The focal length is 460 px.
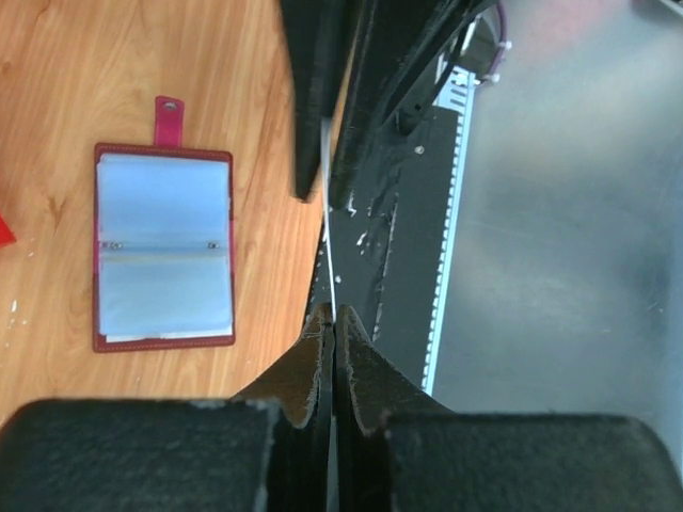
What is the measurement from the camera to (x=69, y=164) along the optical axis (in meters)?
0.345

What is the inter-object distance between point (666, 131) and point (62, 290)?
678mm

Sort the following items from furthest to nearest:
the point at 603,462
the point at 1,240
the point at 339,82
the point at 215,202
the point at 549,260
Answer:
the point at 549,260
the point at 215,202
the point at 1,240
the point at 339,82
the point at 603,462

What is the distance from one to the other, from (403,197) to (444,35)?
28.8 cm

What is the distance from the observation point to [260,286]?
1.259 feet

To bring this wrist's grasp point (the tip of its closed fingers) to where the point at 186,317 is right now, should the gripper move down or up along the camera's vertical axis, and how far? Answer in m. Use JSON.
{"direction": "down", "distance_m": 0.028}

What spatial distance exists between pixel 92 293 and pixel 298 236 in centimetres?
16.6

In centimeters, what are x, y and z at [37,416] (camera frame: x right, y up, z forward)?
(-2.2, -1.1, 3.2)

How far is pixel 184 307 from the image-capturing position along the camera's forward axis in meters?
0.354

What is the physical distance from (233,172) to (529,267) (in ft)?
1.018

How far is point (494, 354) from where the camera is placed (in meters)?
0.450

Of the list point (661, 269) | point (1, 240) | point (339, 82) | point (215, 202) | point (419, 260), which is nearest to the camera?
point (339, 82)

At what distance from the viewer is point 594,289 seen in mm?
504

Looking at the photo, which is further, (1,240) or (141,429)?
(1,240)

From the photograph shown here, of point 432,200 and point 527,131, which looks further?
point 527,131

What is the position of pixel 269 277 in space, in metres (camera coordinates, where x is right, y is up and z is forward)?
(-0.061, -0.018, 0.387)

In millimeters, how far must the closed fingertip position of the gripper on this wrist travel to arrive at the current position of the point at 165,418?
118

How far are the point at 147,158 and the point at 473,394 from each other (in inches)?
13.93

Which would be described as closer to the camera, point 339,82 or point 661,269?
point 339,82

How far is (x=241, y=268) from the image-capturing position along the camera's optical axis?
14.97 inches

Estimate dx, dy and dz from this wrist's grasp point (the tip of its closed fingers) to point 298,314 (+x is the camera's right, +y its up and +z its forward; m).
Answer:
(-0.035, -0.030, 0.243)

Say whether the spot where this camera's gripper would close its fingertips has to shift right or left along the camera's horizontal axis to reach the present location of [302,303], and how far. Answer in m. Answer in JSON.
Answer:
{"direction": "left", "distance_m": 0.031}

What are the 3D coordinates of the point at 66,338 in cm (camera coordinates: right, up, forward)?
(-20.0, -6.0, 33.2)

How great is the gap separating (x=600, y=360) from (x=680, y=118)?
1.098ft

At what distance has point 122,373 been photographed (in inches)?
13.44

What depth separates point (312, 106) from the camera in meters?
0.122

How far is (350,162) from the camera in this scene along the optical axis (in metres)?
0.132
